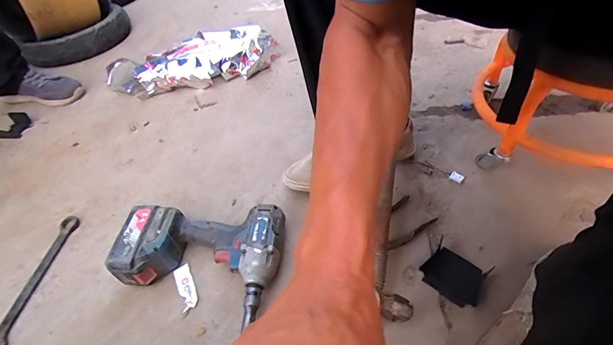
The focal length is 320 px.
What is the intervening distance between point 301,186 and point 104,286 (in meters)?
0.349

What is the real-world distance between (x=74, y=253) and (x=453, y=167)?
697mm

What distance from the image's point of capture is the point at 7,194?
67.0 centimetres

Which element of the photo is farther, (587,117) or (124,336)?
(587,117)

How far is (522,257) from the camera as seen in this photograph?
473 millimetres

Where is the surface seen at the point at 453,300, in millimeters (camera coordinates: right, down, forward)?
(206, 180, 454)

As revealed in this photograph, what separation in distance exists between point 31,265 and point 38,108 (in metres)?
0.540

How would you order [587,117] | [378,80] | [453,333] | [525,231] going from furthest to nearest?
[587,117] → [525,231] → [453,333] → [378,80]

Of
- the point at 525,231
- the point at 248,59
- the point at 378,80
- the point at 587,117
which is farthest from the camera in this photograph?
the point at 248,59

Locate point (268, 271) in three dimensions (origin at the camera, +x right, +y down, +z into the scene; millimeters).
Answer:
(-54, 141, 460)

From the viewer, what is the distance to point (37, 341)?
0.461 m

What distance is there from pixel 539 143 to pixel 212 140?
24.58 inches

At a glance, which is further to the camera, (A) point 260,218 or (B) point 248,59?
(B) point 248,59

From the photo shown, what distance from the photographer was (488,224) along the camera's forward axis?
1.707ft

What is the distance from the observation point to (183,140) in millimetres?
742

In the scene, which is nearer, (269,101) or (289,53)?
(269,101)

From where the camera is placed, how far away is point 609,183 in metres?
0.517

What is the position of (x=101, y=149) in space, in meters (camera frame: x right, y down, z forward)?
(-0.477, -0.054, 0.752)

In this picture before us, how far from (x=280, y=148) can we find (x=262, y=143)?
46mm

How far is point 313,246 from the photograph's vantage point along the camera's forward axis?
8.85 inches

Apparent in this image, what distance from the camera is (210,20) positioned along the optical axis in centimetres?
120.0

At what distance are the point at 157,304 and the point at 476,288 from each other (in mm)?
464

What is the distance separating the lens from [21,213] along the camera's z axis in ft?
2.077
